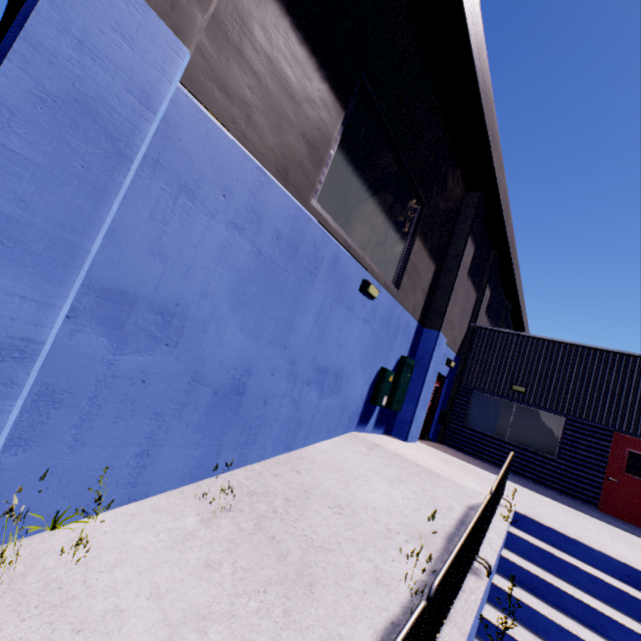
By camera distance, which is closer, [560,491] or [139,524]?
[139,524]

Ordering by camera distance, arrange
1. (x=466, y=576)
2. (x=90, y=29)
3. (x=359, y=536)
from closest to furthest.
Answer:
(x=90, y=29)
(x=466, y=576)
(x=359, y=536)

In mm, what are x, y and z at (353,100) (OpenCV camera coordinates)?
(584, -3947, 5754)

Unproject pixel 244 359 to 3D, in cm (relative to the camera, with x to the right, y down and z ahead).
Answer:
(-115, 58, 486)

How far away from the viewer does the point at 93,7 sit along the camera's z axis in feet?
8.02

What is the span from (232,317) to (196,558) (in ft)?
9.15

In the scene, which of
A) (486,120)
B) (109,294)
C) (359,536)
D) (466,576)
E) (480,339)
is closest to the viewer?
(109,294)

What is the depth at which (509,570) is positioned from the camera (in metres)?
4.77

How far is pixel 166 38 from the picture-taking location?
2855 millimetres

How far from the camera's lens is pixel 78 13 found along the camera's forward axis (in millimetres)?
2387

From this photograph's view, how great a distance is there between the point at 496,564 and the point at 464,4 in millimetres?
9608

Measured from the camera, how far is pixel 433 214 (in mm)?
9211

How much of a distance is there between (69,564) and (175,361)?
6.90 ft

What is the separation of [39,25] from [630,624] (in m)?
8.57

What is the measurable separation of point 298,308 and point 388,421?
5.54 m

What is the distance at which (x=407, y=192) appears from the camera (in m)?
8.05

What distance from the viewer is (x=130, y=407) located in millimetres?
3693

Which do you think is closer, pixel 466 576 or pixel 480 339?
pixel 466 576

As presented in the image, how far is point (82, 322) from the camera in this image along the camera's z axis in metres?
3.18

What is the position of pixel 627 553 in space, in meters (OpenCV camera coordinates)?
(5.27, 4.00, 5.50)

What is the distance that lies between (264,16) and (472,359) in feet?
41.6

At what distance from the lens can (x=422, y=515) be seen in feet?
16.2

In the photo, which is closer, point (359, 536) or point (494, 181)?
point (359, 536)
